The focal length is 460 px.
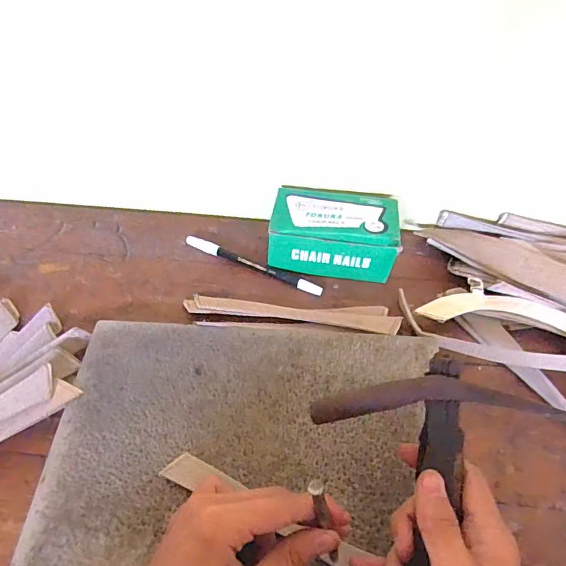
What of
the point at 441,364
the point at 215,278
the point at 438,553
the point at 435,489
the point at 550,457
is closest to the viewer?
the point at 438,553

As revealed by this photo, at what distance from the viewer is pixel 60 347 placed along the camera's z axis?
0.368 metres

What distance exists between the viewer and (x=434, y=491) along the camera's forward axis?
0.241m

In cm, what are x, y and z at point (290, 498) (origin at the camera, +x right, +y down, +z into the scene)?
(0.4, 12.3, 25.0)

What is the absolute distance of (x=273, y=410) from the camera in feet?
1.133

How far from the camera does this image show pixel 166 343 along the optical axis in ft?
1.246

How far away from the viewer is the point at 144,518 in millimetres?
291

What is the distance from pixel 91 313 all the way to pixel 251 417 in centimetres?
18.5

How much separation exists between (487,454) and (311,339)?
0.535 feet

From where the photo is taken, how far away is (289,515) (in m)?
0.240

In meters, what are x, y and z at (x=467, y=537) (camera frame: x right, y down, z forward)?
(0.098, 0.135, 0.232)

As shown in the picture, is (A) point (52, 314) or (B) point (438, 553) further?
(A) point (52, 314)

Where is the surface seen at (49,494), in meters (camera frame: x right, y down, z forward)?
(-0.160, 0.145, 0.297)

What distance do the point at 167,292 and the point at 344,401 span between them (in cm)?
22.0

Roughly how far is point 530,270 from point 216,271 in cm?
29.4

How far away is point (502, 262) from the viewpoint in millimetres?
436

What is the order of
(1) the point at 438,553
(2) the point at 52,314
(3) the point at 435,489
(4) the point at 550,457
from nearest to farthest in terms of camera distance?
(1) the point at 438,553 → (3) the point at 435,489 → (4) the point at 550,457 → (2) the point at 52,314

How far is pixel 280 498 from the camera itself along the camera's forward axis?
0.813ft

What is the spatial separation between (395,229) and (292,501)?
0.869 ft

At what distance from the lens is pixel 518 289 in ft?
1.361

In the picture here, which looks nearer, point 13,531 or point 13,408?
point 13,531

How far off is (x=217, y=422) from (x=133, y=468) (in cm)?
6.7
